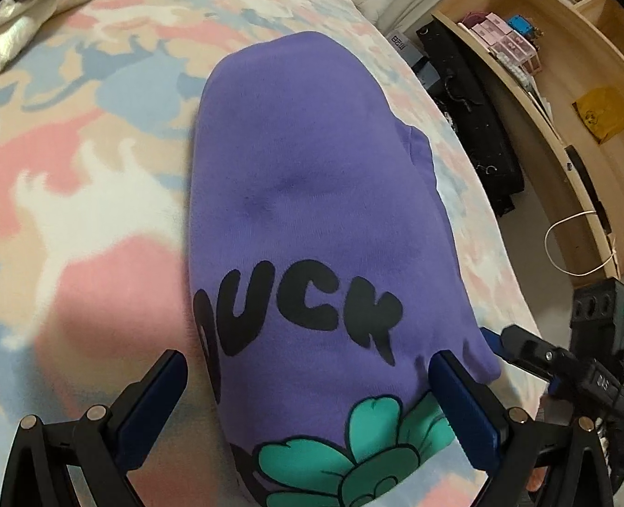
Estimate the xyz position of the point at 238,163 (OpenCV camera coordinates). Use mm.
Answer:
(-35, -43, 129)

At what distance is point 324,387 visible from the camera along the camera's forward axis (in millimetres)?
93

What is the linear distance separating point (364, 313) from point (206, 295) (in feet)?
0.209

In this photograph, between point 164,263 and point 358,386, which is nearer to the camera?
point 358,386

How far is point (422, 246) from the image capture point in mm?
126

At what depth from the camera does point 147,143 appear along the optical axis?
0.513 ft

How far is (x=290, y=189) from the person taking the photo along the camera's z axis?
0.121 m

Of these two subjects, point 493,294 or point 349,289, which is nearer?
point 349,289

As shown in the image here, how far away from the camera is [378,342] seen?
101 mm

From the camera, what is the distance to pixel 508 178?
772 millimetres

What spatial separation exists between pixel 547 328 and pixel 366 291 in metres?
1.129

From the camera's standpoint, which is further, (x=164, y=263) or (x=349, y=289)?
(x=164, y=263)

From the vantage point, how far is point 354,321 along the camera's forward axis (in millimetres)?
101

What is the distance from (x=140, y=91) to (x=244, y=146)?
13.5 cm

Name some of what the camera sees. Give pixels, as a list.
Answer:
- pastel blanket (51,198)

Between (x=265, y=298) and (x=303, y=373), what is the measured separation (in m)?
0.030

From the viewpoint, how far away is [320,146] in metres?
0.126

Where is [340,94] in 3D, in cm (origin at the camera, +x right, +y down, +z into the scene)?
(1.6, -8.9, 14.2)
